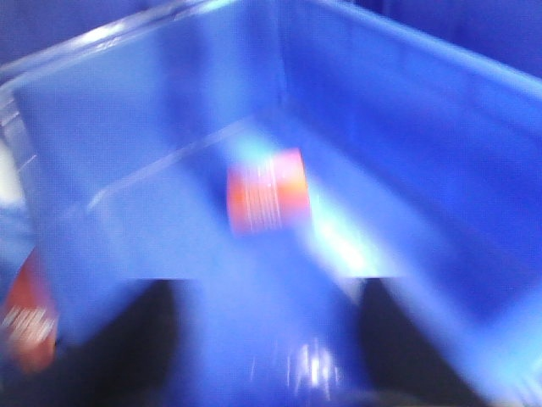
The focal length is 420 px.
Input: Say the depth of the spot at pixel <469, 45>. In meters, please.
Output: 0.467 meters
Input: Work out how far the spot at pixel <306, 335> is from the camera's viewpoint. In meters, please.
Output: 0.332 meters
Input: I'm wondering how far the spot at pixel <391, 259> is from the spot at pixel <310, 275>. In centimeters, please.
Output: 7.3 centimeters
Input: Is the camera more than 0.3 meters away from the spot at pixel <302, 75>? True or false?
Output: True
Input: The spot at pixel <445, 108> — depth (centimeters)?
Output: 33.9 centimeters
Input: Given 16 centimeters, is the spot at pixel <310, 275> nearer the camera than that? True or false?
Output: False
